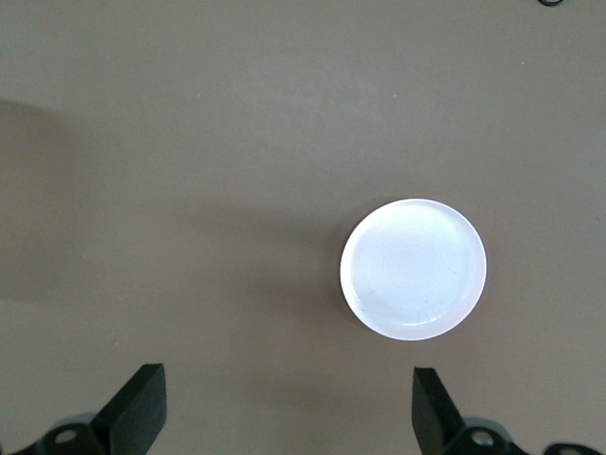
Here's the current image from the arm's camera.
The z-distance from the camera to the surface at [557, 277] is 540 mm.
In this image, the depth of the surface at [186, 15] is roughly 510 mm.
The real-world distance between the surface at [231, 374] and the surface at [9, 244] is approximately 341 mm.
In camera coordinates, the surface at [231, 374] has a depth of 585 mm.
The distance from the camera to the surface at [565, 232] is 530 mm.
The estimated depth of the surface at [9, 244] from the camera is 569 mm.
